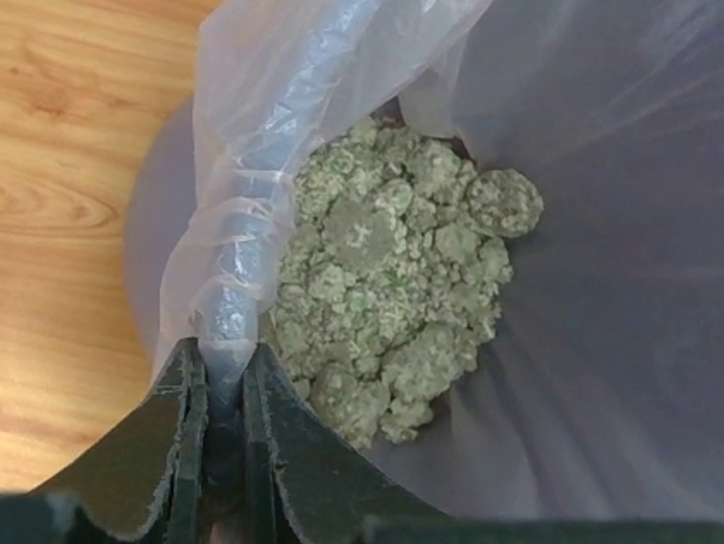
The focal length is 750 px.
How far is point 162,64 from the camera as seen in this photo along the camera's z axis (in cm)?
42.0

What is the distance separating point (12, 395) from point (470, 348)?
242mm

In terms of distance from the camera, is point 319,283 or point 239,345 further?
point 319,283

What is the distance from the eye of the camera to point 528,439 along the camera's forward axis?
359 millimetres

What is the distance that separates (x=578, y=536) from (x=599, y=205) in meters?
0.353

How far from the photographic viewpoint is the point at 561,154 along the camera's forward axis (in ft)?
1.248

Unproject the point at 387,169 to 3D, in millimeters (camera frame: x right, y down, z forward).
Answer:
(12, -54, 399)

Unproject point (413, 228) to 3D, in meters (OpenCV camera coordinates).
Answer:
(0.025, -0.023, 0.399)

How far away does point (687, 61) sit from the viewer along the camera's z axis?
1.055ft

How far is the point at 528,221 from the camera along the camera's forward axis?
400 millimetres

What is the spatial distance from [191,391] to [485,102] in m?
0.299

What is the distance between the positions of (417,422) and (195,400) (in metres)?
0.296

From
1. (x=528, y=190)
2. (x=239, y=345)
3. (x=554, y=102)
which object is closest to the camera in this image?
(x=239, y=345)

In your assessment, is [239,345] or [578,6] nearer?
[239,345]

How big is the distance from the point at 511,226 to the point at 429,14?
26.2cm

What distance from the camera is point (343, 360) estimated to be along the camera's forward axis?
38.7 centimetres

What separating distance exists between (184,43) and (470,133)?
0.567ft

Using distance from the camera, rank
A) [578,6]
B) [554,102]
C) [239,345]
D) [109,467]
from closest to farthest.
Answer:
[109,467] → [239,345] → [578,6] → [554,102]

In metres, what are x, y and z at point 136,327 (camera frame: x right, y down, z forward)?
(-0.123, 0.031, 0.395)

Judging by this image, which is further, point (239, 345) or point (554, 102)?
point (554, 102)

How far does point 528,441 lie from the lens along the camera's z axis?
1.174ft

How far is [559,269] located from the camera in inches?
15.31

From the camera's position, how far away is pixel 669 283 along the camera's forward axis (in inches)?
13.49
